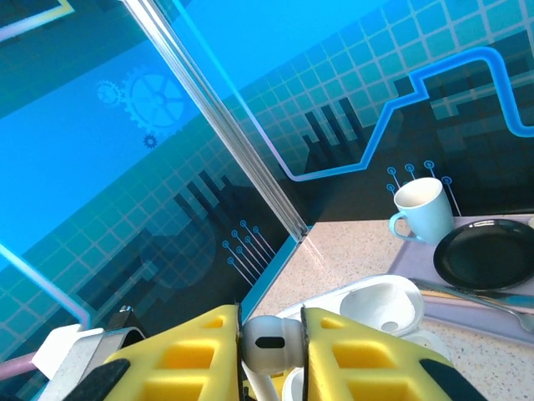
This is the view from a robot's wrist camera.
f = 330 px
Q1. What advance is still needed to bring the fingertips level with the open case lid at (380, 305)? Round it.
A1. 2 cm.

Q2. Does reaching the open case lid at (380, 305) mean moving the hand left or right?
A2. Right, no doubt.

